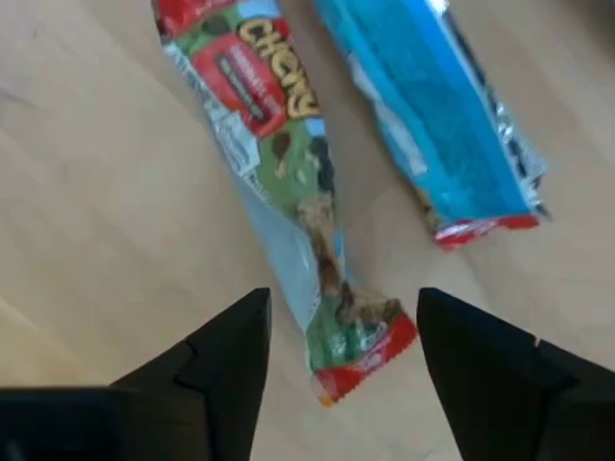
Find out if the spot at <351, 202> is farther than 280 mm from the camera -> nope
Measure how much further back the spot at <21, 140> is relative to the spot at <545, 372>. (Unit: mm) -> approx. 80 mm
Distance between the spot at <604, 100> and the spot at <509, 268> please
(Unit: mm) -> approx. 73 mm
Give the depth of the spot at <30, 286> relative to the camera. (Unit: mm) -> approx. 154 mm
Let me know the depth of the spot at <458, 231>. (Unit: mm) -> approx. 152 mm
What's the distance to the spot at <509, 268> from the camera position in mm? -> approx. 171 mm
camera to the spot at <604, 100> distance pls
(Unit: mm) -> approx. 158 mm
